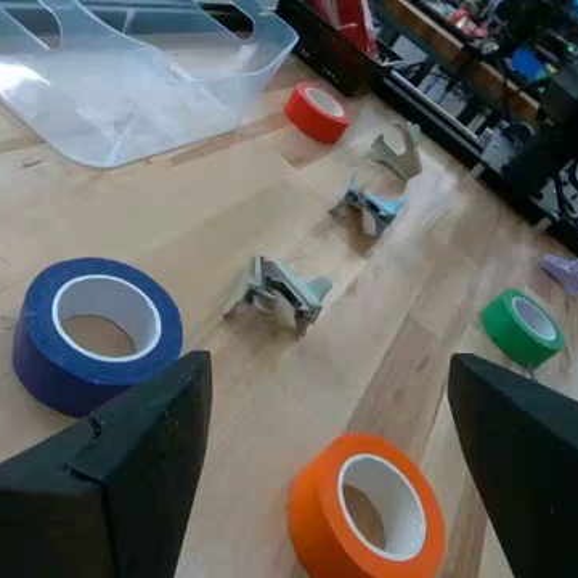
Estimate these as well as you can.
Input: Cropping steadily from the left border, which object starts losing pixels first: the green tape roll at (522, 328) or the orange-red tape roll at (362, 463)?
Output: The orange-red tape roll.
Input: If the image gets a direction arrow showing which way the gripper must move to reach the purple-blue tape roll at (90, 286), does it point right or left?
Output: Left.
Input: Suppose the green tape roll at (522, 328) was the goal and the gripper had been traveling to the left as the camera sees it. Has it stopped short or overshot?
Output: Overshot.
Input: Picture a shutter sliding down over the image from the top. Which gets covered first: the orange-red tape roll at (362, 463) or the purple-blue tape roll at (90, 286)?
Output: The purple-blue tape roll.
Input: Suppose a robot drags the purple-blue tape roll at (90, 286) a little to the right. Relative to the image, is that away from the centre or toward the centre?
Output: Toward the centre.
Input: Pulled directly away from the camera, would the orange-red tape roll at (362, 463) lead the way ahead of the green tape roll at (522, 328)?
Output: No.
